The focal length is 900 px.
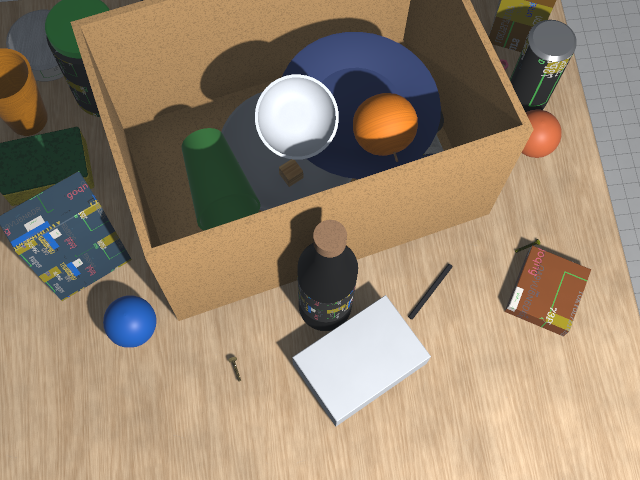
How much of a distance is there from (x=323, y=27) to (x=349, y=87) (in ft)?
0.354

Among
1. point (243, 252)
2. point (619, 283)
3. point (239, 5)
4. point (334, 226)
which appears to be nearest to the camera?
point (334, 226)

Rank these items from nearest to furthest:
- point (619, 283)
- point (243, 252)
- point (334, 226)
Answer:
1. point (334, 226)
2. point (243, 252)
3. point (619, 283)

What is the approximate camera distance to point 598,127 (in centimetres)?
203.6

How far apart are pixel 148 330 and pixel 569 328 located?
0.457 m

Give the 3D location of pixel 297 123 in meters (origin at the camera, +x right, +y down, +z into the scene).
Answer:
(-0.023, -0.120, 0.927)

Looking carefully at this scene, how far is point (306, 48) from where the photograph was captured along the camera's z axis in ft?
3.177

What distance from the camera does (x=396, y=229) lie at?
38.58 inches

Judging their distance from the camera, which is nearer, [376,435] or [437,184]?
[437,184]

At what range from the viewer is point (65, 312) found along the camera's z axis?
1.006 meters

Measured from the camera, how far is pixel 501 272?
3.378 ft

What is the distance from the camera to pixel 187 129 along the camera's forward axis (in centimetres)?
108.1

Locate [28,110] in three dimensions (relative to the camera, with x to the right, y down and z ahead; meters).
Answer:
(-0.333, -0.148, 1.023)

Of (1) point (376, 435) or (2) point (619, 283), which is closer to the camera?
(1) point (376, 435)

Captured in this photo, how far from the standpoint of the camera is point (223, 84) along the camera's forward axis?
1.073 m

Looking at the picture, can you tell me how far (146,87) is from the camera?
3.344 ft

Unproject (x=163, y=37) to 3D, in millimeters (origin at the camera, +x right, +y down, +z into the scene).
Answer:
(-165, -213, 943)

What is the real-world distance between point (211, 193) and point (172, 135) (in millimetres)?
172

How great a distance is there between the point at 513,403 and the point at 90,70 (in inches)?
22.16

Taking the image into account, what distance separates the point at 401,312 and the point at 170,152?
0.334m

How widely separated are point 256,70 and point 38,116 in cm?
26.2

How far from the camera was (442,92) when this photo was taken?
104.6 centimetres

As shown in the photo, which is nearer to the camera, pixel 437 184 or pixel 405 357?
pixel 437 184
